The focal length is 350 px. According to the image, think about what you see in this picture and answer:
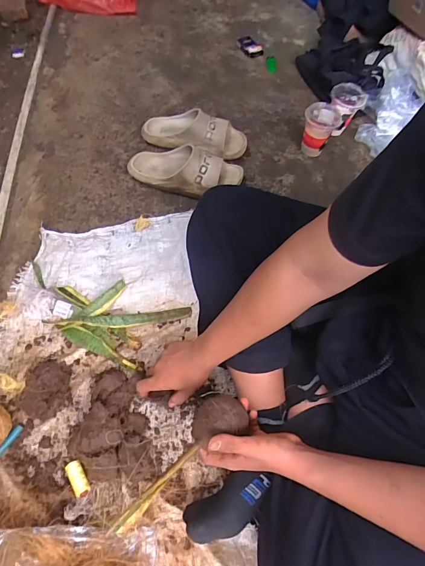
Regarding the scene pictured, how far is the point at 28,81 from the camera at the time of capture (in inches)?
44.18

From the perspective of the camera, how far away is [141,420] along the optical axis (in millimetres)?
635

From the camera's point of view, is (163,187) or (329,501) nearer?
(329,501)

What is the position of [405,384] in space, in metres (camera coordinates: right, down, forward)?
(0.239, 0.125, 0.437)

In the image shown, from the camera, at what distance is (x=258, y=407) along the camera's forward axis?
56.7 centimetres

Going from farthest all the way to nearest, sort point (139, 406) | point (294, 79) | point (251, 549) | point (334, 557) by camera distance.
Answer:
point (294, 79) > point (139, 406) > point (251, 549) > point (334, 557)

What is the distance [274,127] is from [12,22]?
992 millimetres

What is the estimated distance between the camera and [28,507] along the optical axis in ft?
1.81

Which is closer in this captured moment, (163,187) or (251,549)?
(251,549)

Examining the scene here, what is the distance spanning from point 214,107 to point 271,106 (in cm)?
19.5

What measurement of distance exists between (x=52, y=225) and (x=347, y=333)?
0.71 metres

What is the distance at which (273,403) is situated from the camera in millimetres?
568

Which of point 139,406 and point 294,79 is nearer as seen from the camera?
point 139,406

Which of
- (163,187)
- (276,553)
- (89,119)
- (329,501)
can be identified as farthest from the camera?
(89,119)

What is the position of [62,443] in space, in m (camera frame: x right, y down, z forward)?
(-0.265, 0.283, 0.626)

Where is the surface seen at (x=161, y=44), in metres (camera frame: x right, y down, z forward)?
(-0.195, -0.912, 1.354)

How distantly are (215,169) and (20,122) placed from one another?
58.7 centimetres

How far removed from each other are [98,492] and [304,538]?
0.34m

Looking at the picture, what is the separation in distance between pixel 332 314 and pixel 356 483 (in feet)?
0.69

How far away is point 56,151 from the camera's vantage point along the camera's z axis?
0.99 meters

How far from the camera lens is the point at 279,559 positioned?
45.4 cm

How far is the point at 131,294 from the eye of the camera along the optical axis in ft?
2.53

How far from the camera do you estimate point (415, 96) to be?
3.490ft
